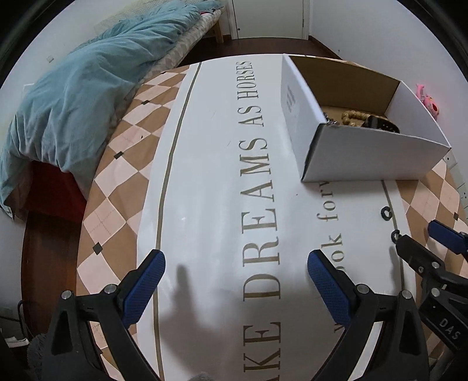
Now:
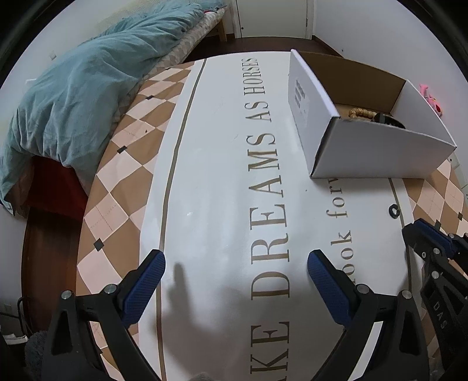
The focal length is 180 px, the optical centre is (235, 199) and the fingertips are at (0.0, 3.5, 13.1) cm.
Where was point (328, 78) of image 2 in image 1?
[319, 82]
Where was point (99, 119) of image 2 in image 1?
[96, 124]
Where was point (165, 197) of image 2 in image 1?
[161, 202]
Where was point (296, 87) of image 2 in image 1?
[287, 92]
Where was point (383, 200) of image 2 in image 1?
[375, 202]
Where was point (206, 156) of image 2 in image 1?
[200, 162]
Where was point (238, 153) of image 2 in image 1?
[230, 159]
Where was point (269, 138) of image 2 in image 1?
[261, 143]
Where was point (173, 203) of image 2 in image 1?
[168, 208]
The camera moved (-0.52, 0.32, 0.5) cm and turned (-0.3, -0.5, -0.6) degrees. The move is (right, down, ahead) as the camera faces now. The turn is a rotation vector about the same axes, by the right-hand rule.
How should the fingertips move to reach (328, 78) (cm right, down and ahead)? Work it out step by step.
Match in image 1: (319, 82)
Lens distortion: too large to triangulate
Estimated depth ≈ 15.5 cm
Right of the camera ≈ 10.9 cm
Down from the camera ≈ -14.2 cm
Offset = (right, down, depth) - fingertips = (10.9, -14.2, 15.5) - (0.0, 3.5, 13.1) = (10.9, -17.7, 2.4) cm
Would the fingertips close on that exact spot? no
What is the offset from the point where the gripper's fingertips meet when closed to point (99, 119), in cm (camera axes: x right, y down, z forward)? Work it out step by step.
Match in image 1: (96, 124)
Lens distortion: too large to triangulate
Estimated depth ≈ 18.6 cm
Right of the camera ≈ -19.7 cm
Down from the camera ≈ -11.6 cm
Offset = (right, down, depth) - fingertips = (-19.7, -11.6, 18.6) - (0.0, 3.5, 13.1) = (-19.7, -15.1, 5.5) cm
Would the fingertips close on that exact spot? no
